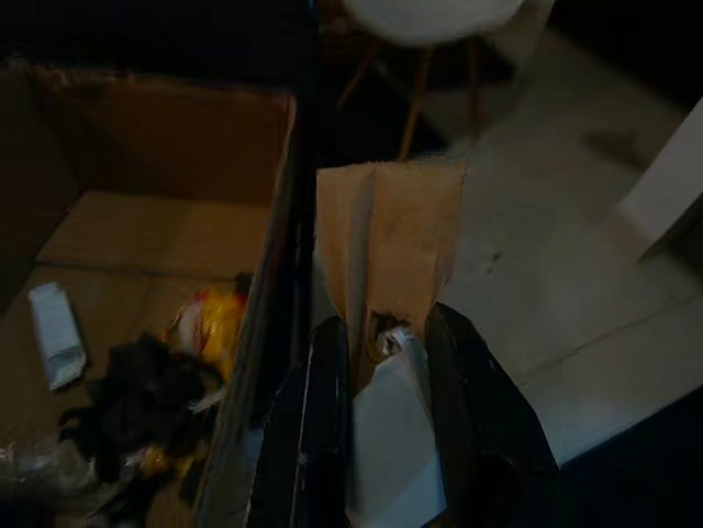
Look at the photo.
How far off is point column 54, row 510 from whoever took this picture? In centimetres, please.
About 34.1 centimetres

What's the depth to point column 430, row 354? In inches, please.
About 3.9 inches

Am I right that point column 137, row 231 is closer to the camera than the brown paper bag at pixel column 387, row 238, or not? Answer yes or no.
No

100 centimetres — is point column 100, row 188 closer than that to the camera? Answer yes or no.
Yes

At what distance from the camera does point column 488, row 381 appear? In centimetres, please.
About 7.8 centimetres

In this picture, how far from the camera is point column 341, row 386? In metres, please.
About 0.080 metres

